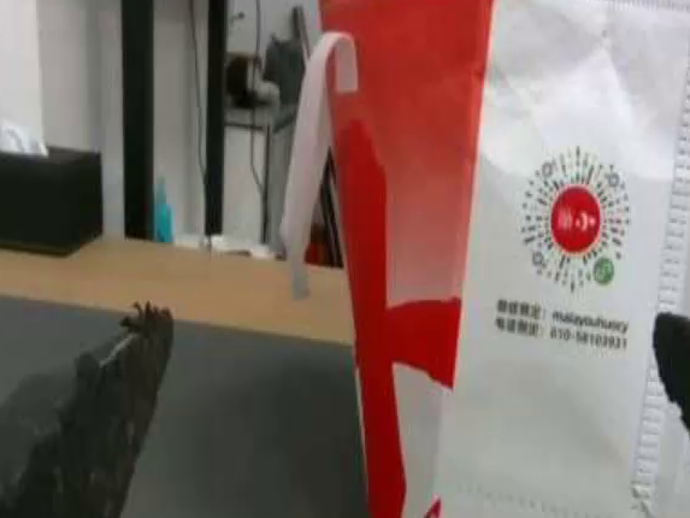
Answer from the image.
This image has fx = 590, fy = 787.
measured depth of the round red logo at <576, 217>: 24.5cm.
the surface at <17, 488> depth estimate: 8.7cm.
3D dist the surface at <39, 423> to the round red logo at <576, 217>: 21.1cm.
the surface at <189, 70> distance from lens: 138.5cm.
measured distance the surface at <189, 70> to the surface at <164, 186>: 27.7cm.
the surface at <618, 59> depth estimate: 23.5cm.
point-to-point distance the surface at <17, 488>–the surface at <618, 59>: 23.3cm.
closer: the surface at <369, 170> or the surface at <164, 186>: The surface at <369, 170>.
